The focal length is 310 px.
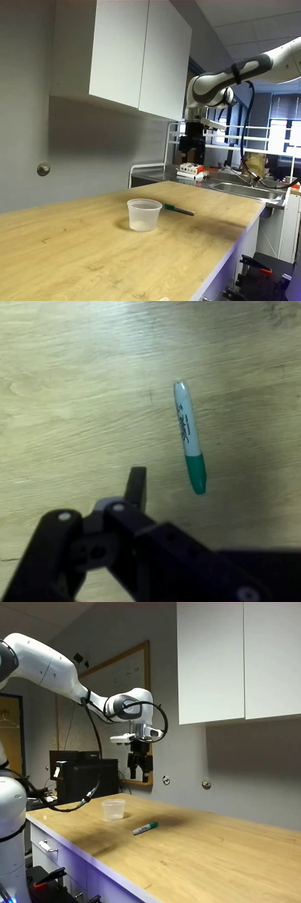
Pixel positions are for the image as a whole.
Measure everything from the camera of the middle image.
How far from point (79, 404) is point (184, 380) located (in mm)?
124

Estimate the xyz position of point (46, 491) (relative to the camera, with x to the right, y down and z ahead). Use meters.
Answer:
(-0.129, 0.049, 0.390)

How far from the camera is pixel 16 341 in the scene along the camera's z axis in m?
0.336

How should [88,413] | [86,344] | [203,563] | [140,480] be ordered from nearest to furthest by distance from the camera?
[203,563] < [140,480] < [86,344] < [88,413]

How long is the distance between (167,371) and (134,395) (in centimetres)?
4.7

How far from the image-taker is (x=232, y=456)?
1.231 ft

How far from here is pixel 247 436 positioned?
14.47 inches

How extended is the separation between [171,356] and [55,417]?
0.149 m

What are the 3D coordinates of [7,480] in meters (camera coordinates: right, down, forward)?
(-0.175, 0.036, 0.386)

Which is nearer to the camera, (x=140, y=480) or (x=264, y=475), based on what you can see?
(x=140, y=480)

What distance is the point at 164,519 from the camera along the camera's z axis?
1.316ft

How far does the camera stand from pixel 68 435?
367mm

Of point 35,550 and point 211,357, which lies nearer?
point 35,550

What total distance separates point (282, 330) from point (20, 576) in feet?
1.138

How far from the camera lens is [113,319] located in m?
0.329

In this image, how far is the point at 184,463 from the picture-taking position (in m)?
0.377

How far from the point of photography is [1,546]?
0.414 m
